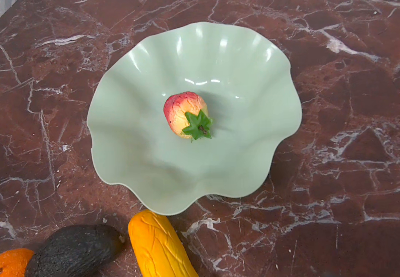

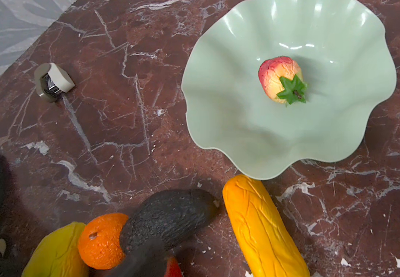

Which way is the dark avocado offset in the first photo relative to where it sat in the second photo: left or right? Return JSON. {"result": "left"}
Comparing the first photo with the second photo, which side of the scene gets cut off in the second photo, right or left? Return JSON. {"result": "right"}
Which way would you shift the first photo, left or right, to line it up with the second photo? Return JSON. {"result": "right"}
